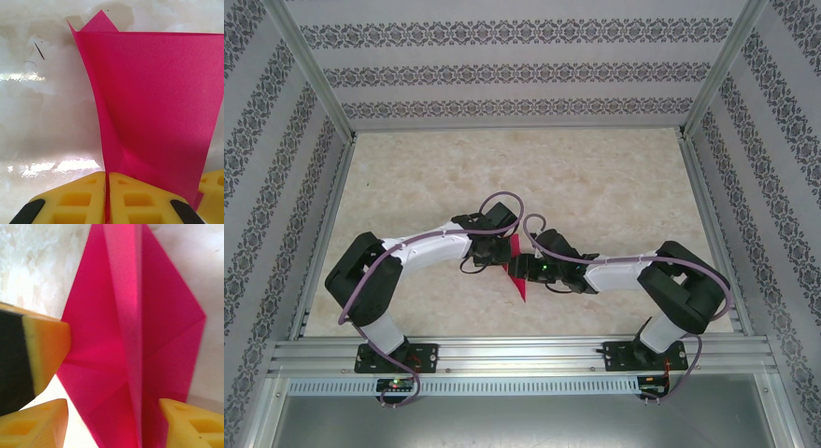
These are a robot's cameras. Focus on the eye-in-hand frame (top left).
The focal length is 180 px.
- How far ahead of your fingertips is the paper at (160, 93), counting only the way the gripper faces (cm)? Tell me briefly.
- 1.8 cm forward.
- Horizontal alignment with the paper at (160, 93) requires moving which way, left or right? Tell me briefly.
- Looks like right.
- For the hand to aim right at the paper at (160, 93), up or down according to its camera? Tell me briefly.
- Direction: up.
